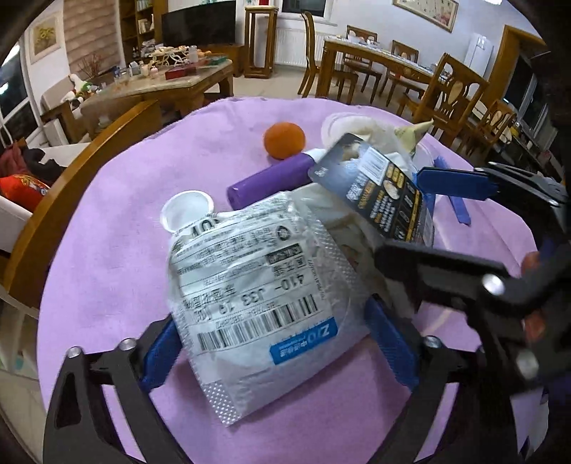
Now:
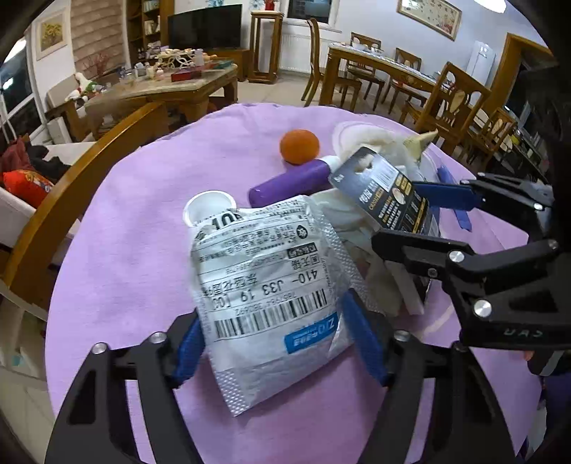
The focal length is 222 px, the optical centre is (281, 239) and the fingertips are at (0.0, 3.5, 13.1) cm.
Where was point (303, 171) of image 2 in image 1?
[286, 165]
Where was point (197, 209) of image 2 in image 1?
[175, 212]
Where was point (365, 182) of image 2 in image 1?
[352, 174]
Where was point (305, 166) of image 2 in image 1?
[289, 161]
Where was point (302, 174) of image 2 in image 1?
[286, 168]
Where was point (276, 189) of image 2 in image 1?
[256, 186]
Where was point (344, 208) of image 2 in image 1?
[330, 205]
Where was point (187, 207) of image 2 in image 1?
[165, 209]
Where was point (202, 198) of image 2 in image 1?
[180, 200]
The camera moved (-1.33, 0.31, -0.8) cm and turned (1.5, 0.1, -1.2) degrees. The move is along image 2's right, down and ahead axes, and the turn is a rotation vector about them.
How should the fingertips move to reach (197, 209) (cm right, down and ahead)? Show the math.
Match in image 1: (175, 212)
Lens distortion: too large to triangulate
Depth by eye ≈ 14.9 cm
Right of the camera ≈ -6.0 cm
Down from the camera ≈ -2.2 cm
From the fingertips = (right, down, depth) - fingertips = (-6.0, -2.2, 14.9) - (0.0, 3.5, 13.1) = (-6.0, -5.7, 1.8) cm
Would closing now pinch that exact spot? no
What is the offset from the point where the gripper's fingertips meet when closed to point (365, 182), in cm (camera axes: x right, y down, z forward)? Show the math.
Match in image 1: (352, 174)
Lens distortion: too large to triangulate
Depth by eye ≈ 11.1 cm
Right of the camera ≈ 4.6 cm
Down from the camera ≈ -3.1 cm
From the fingertips = (right, down, depth) - fingertips = (4.6, -3.1, 11.1) - (0.0, 3.5, 13.1) = (4.6, -6.6, -2.0) cm
Would closing now pinch that exact spot? no
